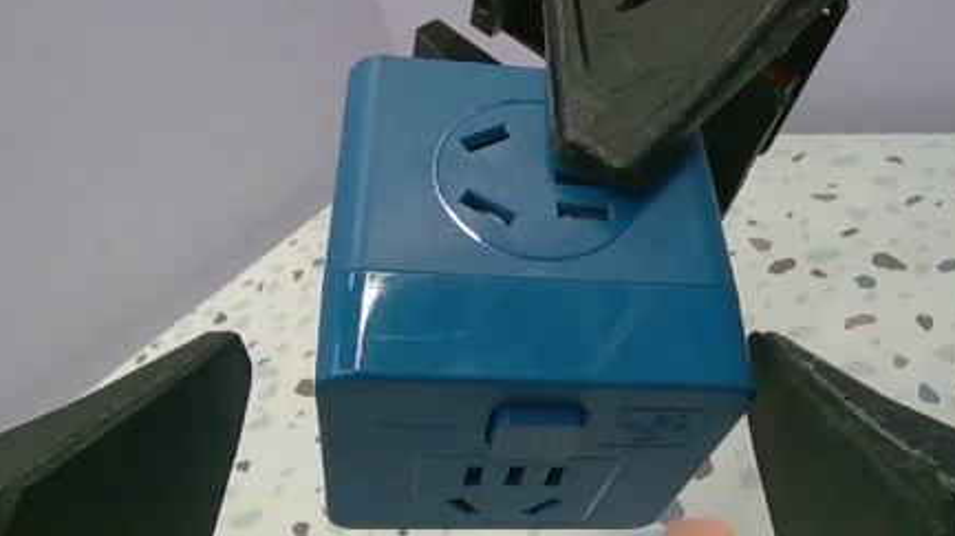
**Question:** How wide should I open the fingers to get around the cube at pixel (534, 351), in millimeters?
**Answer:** around 55 millimeters

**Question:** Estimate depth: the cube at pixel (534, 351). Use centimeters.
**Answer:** around 10.8 centimeters

